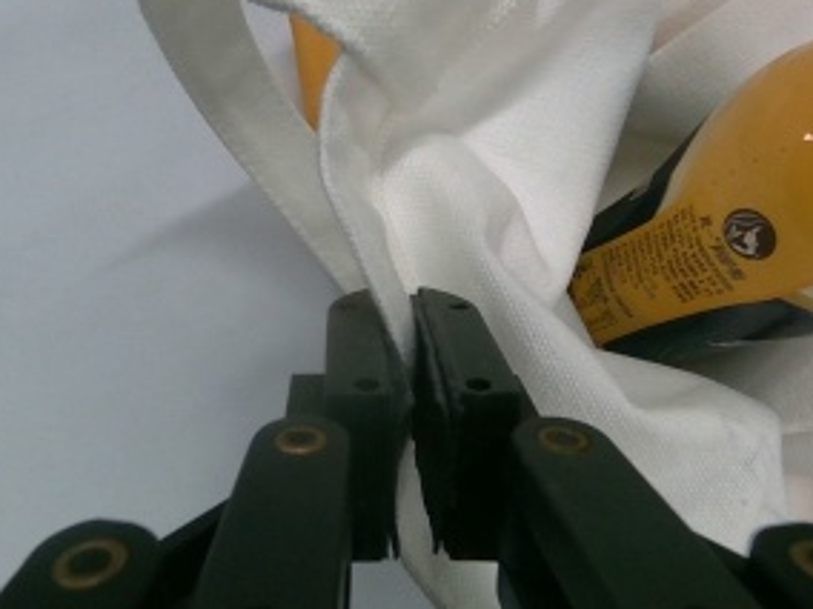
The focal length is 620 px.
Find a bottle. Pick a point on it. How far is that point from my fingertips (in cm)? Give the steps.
Where the fingertips would meet: at (394, 338), depth ≈ 11.2 cm
Bottle: at (797, 195), depth ≈ 11.3 cm
Forward = object depth - fingertip depth = 11.3 - 11.2 = 0.1 cm
Right of the fingertips ≈ 7.5 cm
Down from the fingertips ≈ -2.6 cm
Straight-line distance = √(forward² + right² + down²) = √(0.1² + 7.5² + (-2.6)²) = 7.9 cm
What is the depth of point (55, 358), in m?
0.198
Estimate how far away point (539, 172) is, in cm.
13.2
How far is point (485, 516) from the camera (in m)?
0.080
